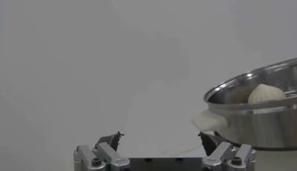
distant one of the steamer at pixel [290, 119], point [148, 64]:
Point [148, 64]
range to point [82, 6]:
23.8 in
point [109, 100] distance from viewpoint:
25.1 in
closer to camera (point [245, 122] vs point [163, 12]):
Point [245, 122]
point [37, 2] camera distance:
23.0 in
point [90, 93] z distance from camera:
24.7 in
